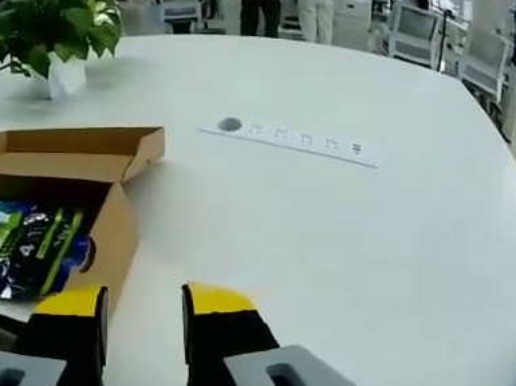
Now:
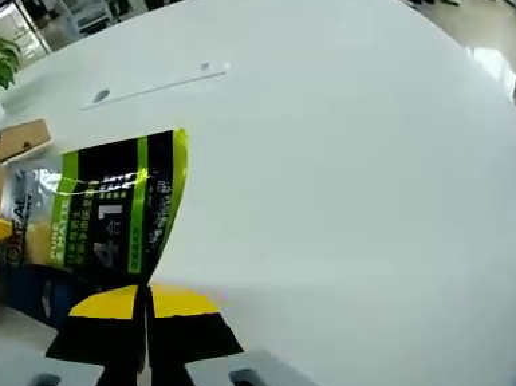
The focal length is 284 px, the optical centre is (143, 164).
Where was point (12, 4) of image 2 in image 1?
out of view
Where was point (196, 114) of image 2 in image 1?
[349, 209]
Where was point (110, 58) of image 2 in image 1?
[230, 75]
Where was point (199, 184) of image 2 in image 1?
[351, 303]
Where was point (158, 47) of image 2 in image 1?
[292, 91]
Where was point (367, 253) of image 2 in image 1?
out of view
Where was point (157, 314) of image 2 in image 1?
on the gripper
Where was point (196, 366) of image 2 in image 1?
on the gripper
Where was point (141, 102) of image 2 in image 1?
[283, 159]
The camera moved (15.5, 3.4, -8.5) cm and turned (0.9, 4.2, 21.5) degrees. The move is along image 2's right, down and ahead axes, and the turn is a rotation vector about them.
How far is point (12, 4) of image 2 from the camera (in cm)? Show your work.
Match in image 1: out of view, so can't triangulate
Depth by eye ~ 478.7 cm
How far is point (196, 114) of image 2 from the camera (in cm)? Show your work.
Match in image 1: (349, 209)
Lens distortion: too large to triangulate
Depth by eye ~ 36.7 cm
